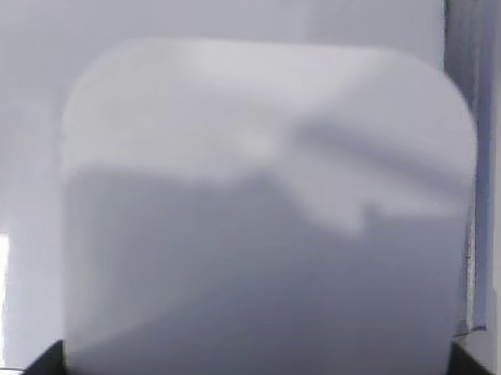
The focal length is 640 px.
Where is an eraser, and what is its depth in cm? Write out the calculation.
Position in the image: (263, 279)
Edge pixels: (67, 308), (457, 308)
Span in the image = 457 − 67 = 390 px
True span ≈ 6.2 cm
Depth = focal length × true span / span in the image = 640 × 6.2 / 390 = 10.2 cm
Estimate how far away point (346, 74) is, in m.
0.094
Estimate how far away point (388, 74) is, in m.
0.094
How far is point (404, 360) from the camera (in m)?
0.102
